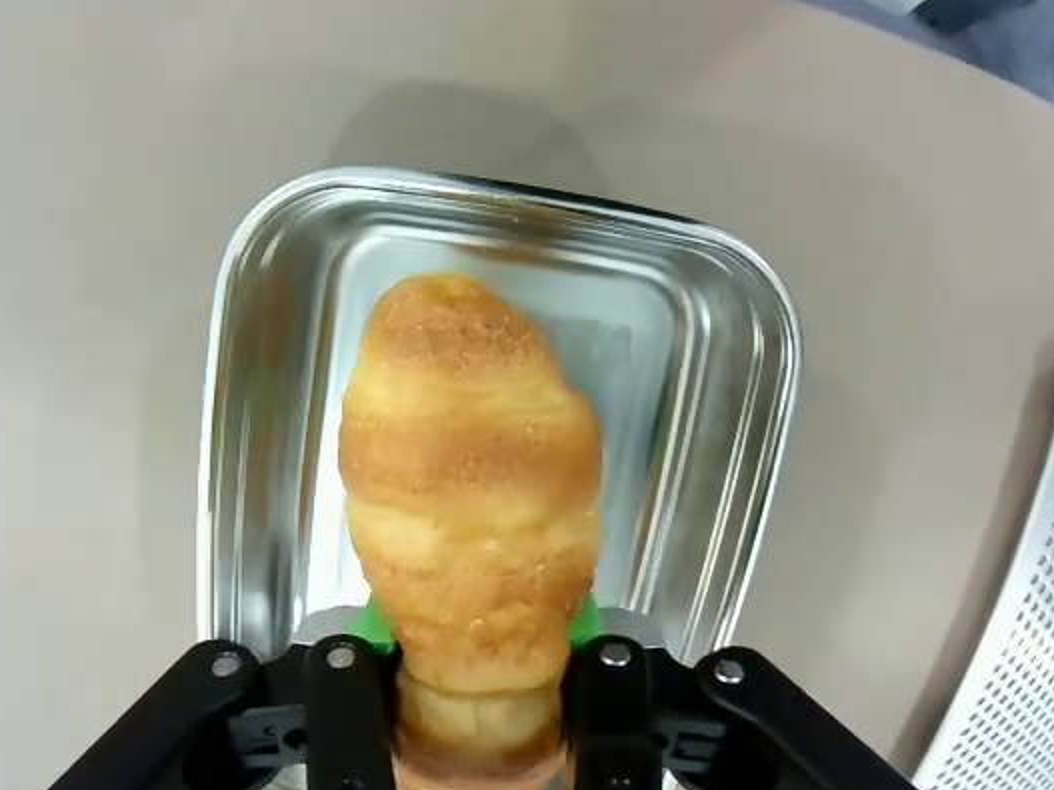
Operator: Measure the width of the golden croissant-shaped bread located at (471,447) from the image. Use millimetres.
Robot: approximately 38 mm
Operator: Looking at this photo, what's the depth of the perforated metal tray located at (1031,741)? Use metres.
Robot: approximately 0.227 m
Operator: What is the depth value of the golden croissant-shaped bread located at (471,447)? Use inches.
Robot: approximately 4.0 in
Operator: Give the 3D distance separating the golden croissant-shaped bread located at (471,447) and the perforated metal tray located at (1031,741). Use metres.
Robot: approximately 0.325 m
